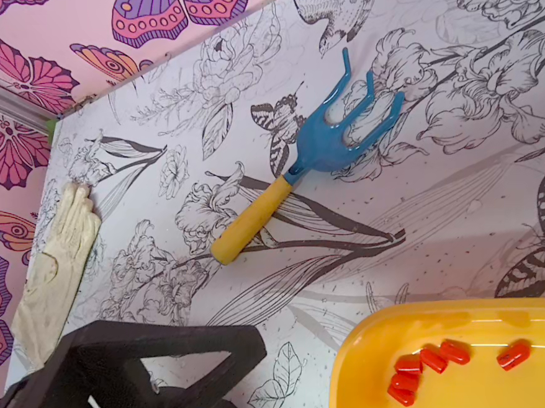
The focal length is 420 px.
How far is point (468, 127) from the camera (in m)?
0.313
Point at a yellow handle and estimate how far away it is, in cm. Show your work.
Location: (242, 230)
Opposite edges: (216, 259), (286, 181)
Span in pixels = sqrt((286 - 216)^2 + (259 - 181)^2) = 105 px
Actual span: about 9.8 cm
Distance = focal length * actual span / span in pixels = 420 * 9.8 / 105 = 39.2 cm
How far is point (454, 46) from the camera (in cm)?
33.4
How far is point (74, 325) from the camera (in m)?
0.578
